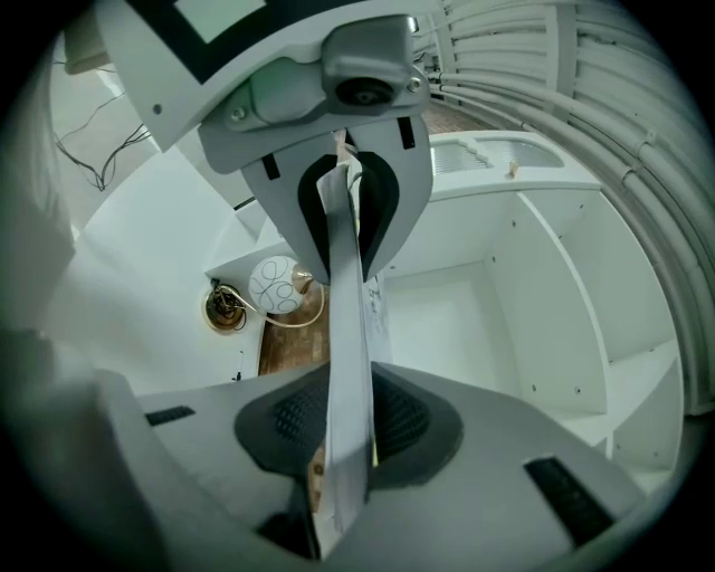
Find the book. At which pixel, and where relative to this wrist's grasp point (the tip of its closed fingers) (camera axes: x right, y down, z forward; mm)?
(346,324), offset (1, -25, -3)

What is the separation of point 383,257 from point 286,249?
1.007ft

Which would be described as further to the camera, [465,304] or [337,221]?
[465,304]

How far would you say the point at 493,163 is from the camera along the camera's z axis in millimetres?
248

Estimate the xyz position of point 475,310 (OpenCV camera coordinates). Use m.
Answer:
(0.300, 0.076, 0.371)

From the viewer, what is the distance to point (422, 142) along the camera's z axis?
6.3cm

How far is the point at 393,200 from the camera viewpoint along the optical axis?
8.4cm

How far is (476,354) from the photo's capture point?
32.5 centimetres

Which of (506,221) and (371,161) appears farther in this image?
(506,221)

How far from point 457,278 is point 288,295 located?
1.389 ft

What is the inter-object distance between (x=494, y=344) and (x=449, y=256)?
24.3 centimetres

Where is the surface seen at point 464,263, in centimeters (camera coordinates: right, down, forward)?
(30.2, -4.7, 42.5)

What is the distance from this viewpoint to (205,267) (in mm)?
423

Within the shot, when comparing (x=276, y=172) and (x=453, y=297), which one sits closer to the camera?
(x=276, y=172)

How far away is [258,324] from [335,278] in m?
0.553

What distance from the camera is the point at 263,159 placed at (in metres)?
0.061

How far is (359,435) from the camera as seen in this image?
0.072 meters

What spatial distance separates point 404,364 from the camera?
370mm
